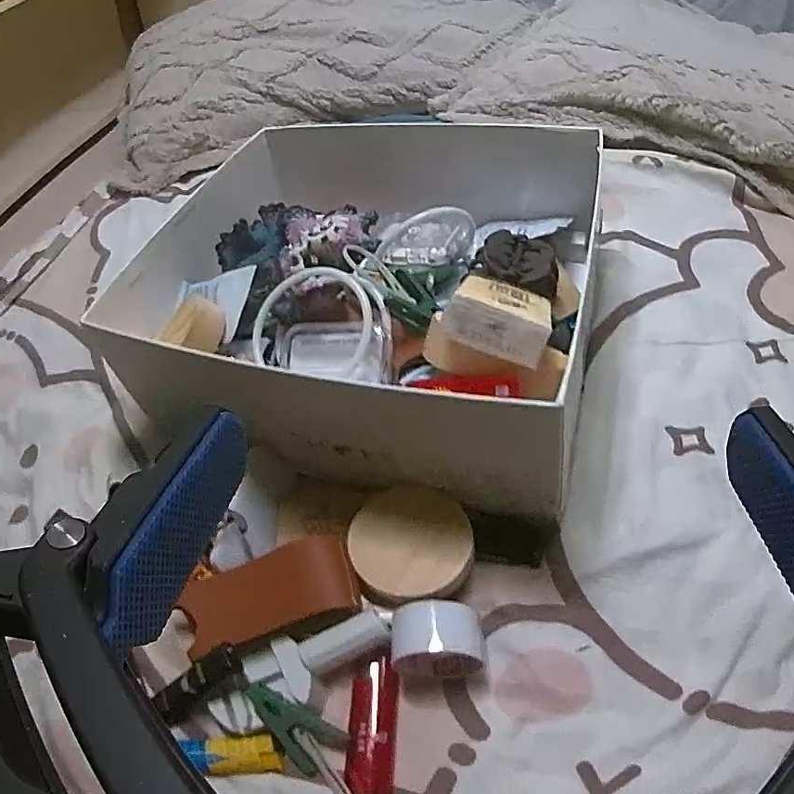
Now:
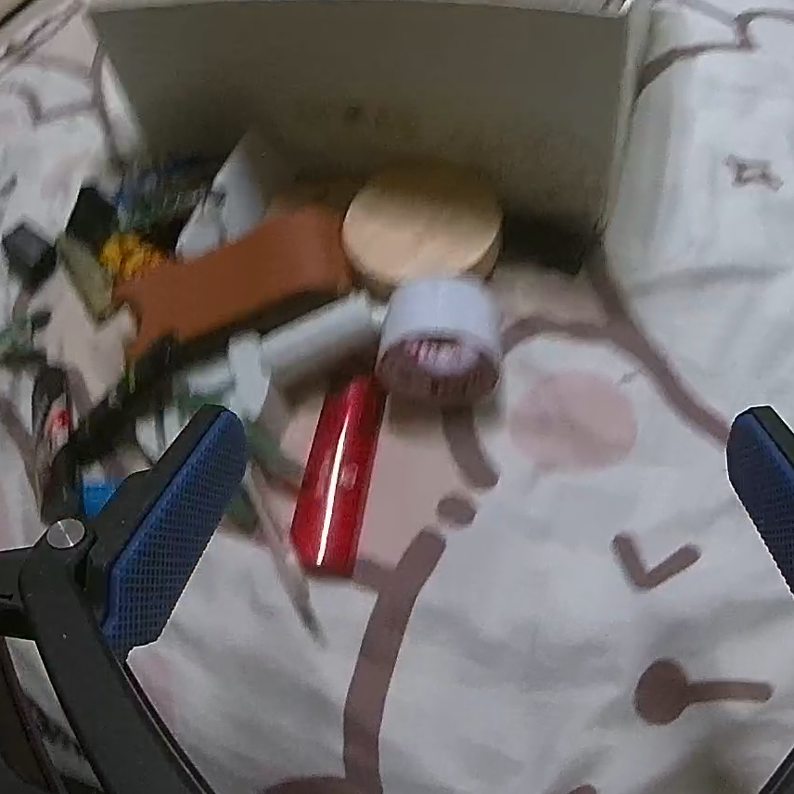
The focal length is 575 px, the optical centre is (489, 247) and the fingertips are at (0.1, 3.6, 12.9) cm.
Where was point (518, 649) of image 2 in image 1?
out of view
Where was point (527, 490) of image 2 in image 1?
[511, 737]
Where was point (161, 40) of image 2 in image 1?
[153, 362]
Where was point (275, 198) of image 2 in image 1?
[284, 504]
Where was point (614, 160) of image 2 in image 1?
[563, 474]
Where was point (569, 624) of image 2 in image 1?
out of view
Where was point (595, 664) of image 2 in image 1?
out of view
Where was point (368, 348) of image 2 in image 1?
[382, 646]
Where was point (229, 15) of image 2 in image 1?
[217, 367]
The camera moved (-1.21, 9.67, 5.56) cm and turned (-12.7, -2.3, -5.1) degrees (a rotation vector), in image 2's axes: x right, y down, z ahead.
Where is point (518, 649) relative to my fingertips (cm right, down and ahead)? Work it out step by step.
Match in image 1: out of view, so can't triangulate
Depth ≈ 14.2 cm
Right of the camera ≈ 0.9 cm
Down from the camera ≈ 12.1 cm
Offset = (right, down, depth) - fingertips = (0.9, 12.1, 14.2) - (0.1, 3.6, 12.9) = (0.8, 8.5, 1.3) cm
Between the fingers? no
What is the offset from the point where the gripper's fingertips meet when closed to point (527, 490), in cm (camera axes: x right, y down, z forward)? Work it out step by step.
Match in image 1: (511, 737)
Lens distortion: too large to triangulate
Depth ≈ 18.4 cm
Right of the camera ≈ 1.3 cm
Down from the camera ≈ 8.3 cm
Offset = (right, down, depth) - fingertips = (1.3, 8.3, 18.4) - (0.1, 3.6, 12.9) = (1.2, 4.7, 5.5) cm
Between the fingers? no
